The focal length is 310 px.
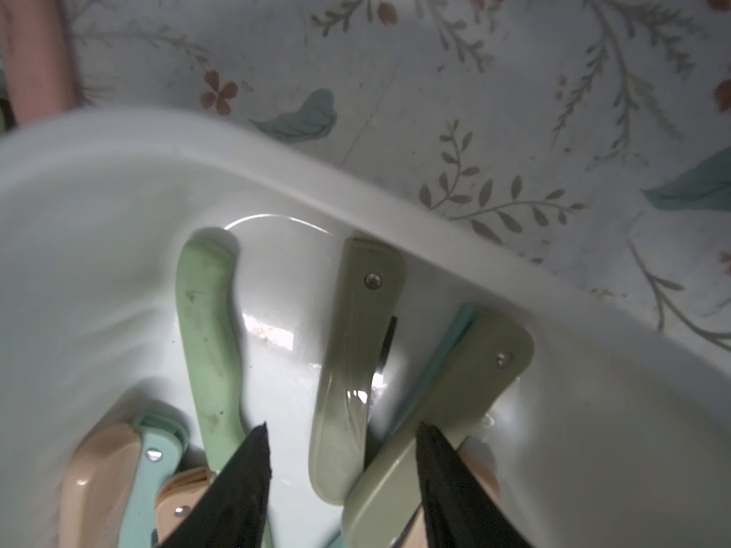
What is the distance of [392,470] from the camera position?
101 mm

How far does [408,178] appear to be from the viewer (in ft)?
0.337

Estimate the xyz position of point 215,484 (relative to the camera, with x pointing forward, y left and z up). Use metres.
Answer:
(0.069, 0.034, -0.045)

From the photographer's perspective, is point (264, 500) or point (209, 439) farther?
point (209, 439)

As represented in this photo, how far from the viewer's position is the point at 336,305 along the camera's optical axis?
0.099m

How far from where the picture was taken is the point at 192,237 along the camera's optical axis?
9.6 centimetres

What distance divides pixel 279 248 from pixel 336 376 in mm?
45

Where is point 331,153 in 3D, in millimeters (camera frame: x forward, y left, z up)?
(101, 12, 37)

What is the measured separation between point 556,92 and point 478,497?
4.19 inches

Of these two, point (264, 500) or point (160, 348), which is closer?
point (264, 500)

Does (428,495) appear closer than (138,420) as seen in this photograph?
Yes

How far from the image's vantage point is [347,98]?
0.097m

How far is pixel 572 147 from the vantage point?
0.327 feet

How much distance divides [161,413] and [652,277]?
184 millimetres

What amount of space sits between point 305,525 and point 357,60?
0.561 ft

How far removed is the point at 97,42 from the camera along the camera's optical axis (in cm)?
9.4

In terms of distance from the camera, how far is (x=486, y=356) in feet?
0.314

